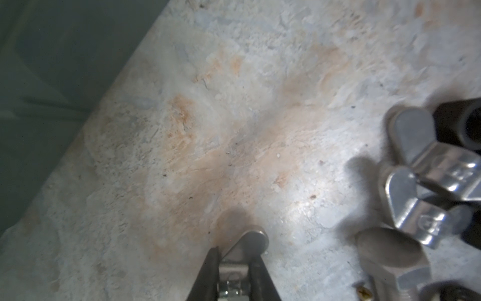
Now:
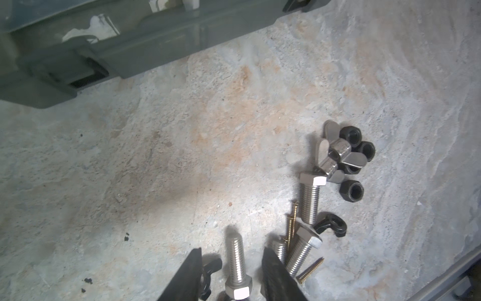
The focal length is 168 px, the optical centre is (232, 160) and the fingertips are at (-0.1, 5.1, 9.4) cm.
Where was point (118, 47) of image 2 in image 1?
out of view
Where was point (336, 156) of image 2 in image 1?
[438, 190]
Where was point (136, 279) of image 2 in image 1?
out of view
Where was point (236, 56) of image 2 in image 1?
[152, 87]
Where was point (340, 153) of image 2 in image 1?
[450, 184]
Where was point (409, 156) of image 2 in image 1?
out of view
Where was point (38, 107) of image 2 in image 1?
out of view
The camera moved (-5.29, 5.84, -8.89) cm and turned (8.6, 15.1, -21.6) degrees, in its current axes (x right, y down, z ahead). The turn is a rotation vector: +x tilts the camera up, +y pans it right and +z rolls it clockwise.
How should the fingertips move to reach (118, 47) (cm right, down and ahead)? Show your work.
Same point in image 1: out of view, so can't triangulate
Depth ≈ 11.1 cm
Right of the camera ≈ -7.6 cm
Down from the camera ≈ -7.0 cm
Offset = (right, down, depth) - fingertips = (-7.6, -7.0, 11.1) - (-0.1, 5.1, 9.4) = (-7.5, -12.1, 1.7) cm
Between the fingers? no
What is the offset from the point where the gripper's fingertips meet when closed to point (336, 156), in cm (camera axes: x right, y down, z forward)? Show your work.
Same point in image 1: (438, 190)
Lens distortion: small
With the camera's turn undone = (438, 190) rotated by (-8.6, -15.1, 21.6) degrees = (338, 262)
Shift in y = 262 - 156 = 106 px
Pixels from centre = 262 - 160 = 102 px
Depth = (focal length · move down - pixels from centre · move ahead) / shift = (168 · 5.84 - 102 · (-8.89)) / 106 = (981.12 - (-906.78)) / 106 = 1887.9 / 106 = 17.8 cm
Right of the camera = (x - centre x) · depth / focal length = (336 - 232) · 17.8 / 168 = 11.0 cm
Down from the camera = (y - centre y) · depth / focal length = (156 - 160) · 17.8 / 168 = -0.4 cm
Offset = (right, down, depth) - fingertips = (11.0, -0.4, 17.8) - (-0.1, 5.1, 9.4) = (11.1, -5.5, 8.4) cm
Between the fingers? no
